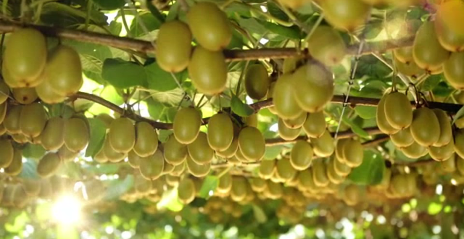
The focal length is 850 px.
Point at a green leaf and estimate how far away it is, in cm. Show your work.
Pixel: (123, 73)
Edge pixels: (103, 68), (146, 79)
Size in pixels = √((146 − 103)² + (79 − 68)²) = 44 px
Actual size ≈ 6.0 cm
Depth = focal length × actual size / size in pixels = 850 × 6.0 / 44 = 115.9 cm
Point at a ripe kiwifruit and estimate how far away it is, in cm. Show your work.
Pixel: (25, 55)
Edge pixels: (22, 86), (27, 28)
Size in pixels = √((27 − 22)² + (86 − 28)²) = 58 px
Actual size ≈ 6.6 cm
Depth = focal length × actual size / size in pixels = 850 × 6.6 / 58 = 96.7 cm
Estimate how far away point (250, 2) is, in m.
1.136
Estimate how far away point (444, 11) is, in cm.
91.0
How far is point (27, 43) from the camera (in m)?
0.964
